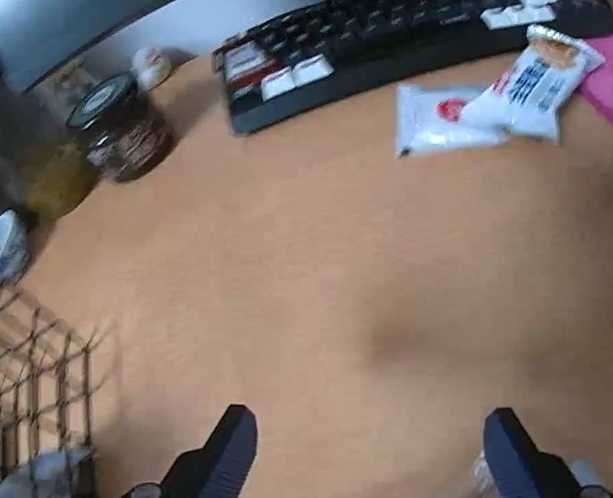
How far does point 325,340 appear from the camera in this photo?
0.18 meters

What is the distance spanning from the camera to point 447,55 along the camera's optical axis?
9.90 inches

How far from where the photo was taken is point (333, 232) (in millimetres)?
210

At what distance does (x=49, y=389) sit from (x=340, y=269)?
7.87 inches

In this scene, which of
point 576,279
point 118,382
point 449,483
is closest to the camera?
point 449,483

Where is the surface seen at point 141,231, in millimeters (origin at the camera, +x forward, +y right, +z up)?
(261, -110, 14)

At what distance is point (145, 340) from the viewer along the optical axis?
0.21m

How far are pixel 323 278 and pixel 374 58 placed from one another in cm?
15.6

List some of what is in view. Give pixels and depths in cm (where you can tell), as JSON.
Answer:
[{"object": "keyboard", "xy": [406, 24], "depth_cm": 25.8}, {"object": "white sachet", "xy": [432, 120], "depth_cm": 22.7}, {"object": "dark jar", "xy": [122, 127], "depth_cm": 26.3}, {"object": "black wire basket", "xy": [33, 356]}]

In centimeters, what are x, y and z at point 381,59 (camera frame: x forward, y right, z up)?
(25.3, 4.5, 12.7)

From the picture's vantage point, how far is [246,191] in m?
0.25

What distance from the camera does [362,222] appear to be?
208mm

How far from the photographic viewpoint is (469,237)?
0.18 m

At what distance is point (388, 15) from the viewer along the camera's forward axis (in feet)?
0.89

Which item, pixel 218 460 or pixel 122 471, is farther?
pixel 122 471

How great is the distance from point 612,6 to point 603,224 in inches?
11.94

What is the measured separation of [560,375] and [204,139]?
271 millimetres

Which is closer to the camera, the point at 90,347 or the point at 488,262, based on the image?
the point at 488,262
